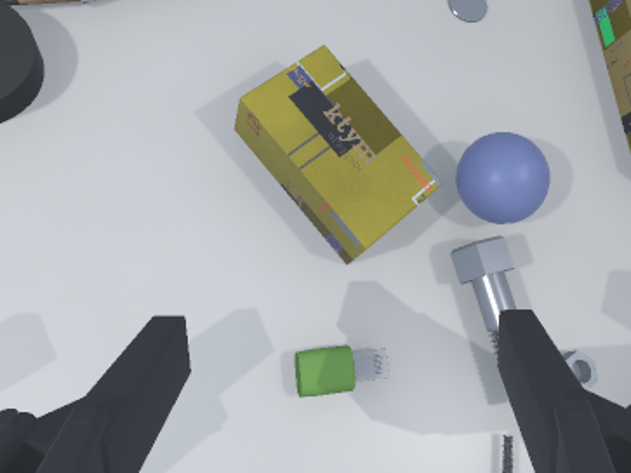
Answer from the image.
(1) Give me the range from the camera to the box located at <334, 152>.
Solution: The depth of the box located at <334, 152> is 24.6 centimetres.
(2) Work out how far the spot at pixel <365, 174> is from the camera's viewpoint.
Solution: In camera coordinates, the spot at pixel <365, 174> has a depth of 24.7 centimetres.
(3) How much distance separates the camera from the spot at pixel <291, 39>?
Solution: The depth at the spot at pixel <291, 39> is 29.3 centimetres.
